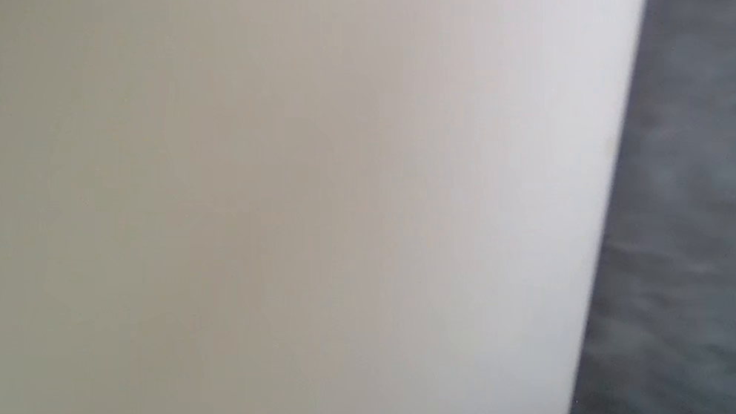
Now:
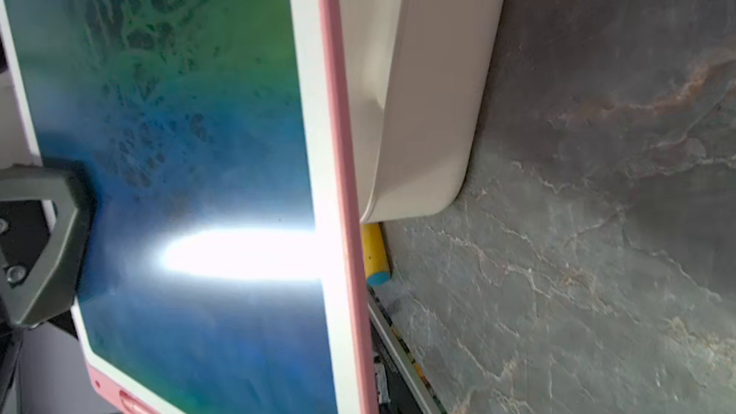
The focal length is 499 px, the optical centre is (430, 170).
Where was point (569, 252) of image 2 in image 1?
out of view
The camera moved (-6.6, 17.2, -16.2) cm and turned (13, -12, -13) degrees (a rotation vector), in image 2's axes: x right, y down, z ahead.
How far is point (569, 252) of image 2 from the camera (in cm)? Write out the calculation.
Match in image 1: out of view, so can't triangulate
Depth by eye ~ 27.5 cm
